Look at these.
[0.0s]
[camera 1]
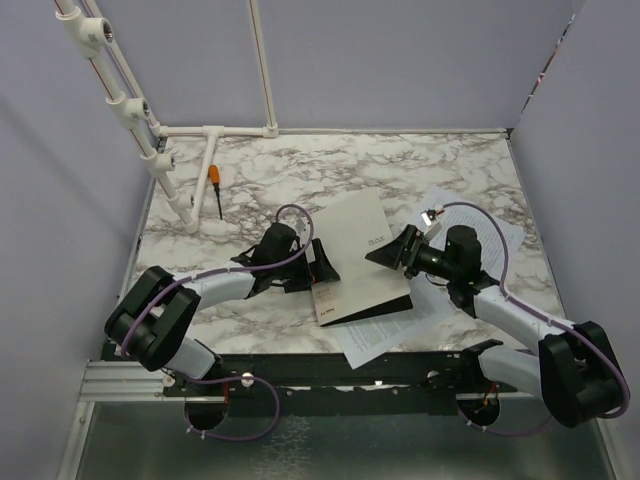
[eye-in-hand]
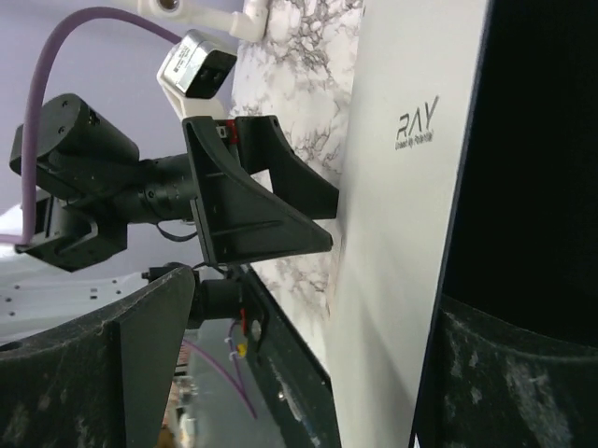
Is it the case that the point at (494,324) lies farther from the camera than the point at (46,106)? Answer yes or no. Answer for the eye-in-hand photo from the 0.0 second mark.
No
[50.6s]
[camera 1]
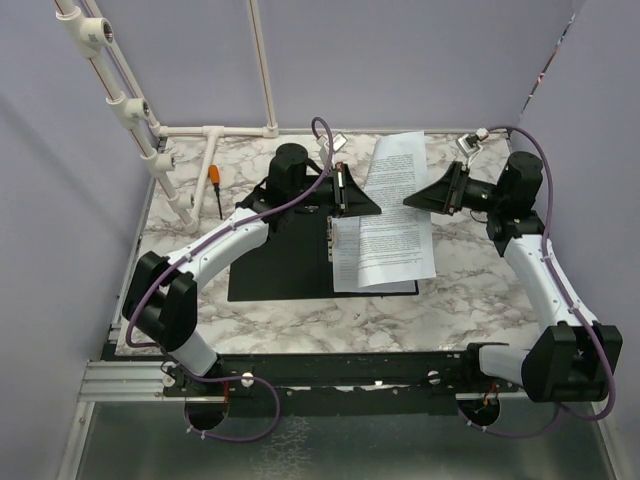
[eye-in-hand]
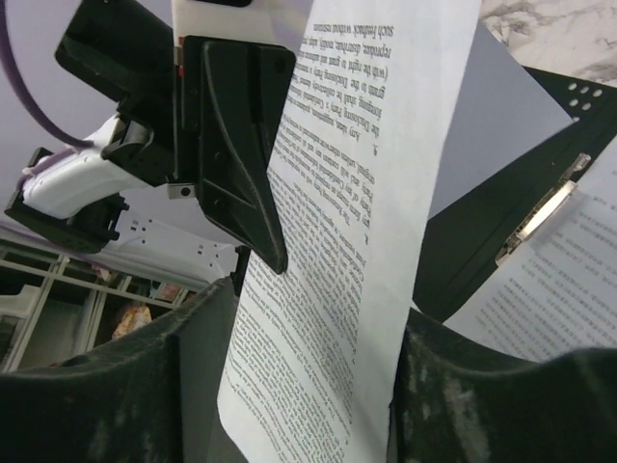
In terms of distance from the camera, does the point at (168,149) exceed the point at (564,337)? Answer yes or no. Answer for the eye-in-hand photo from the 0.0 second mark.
Yes
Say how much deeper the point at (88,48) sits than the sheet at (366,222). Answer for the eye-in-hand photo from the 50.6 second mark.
About 122mm
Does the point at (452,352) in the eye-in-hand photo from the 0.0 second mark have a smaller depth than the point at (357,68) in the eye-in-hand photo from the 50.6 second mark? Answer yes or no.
Yes
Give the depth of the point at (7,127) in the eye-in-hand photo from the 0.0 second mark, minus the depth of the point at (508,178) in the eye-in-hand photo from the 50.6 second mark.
192mm
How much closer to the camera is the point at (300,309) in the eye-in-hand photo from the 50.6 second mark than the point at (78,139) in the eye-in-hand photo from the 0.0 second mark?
71mm
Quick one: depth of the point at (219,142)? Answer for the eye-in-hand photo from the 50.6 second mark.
About 219mm
